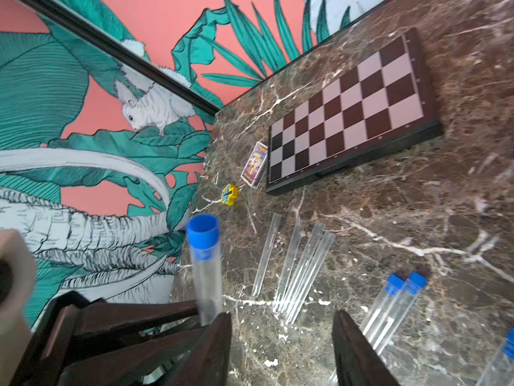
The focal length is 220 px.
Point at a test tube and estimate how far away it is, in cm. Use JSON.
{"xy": [203, 225], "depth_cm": 10.6}
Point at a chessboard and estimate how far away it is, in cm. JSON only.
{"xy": [370, 115], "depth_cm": 29.4}
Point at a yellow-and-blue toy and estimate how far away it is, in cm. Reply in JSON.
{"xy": [231, 192], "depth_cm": 54.1}
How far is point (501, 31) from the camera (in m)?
0.238
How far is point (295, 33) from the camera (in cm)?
48.8
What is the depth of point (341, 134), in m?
0.322
